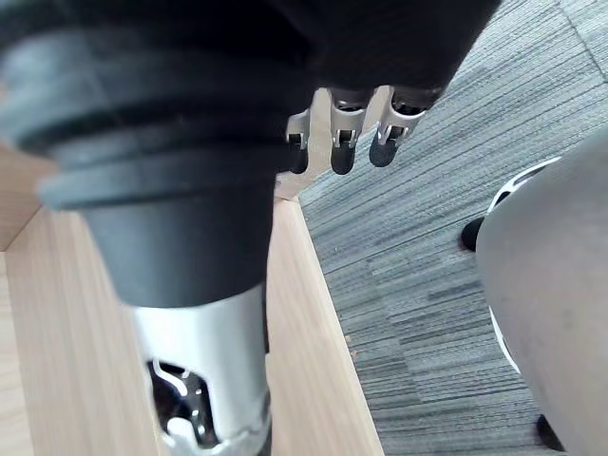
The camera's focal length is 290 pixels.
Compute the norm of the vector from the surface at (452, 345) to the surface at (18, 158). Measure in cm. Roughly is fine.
72 cm
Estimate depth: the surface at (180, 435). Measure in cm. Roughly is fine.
6 cm
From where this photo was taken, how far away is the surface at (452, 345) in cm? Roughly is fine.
55 cm
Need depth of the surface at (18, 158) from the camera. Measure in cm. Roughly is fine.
32 cm
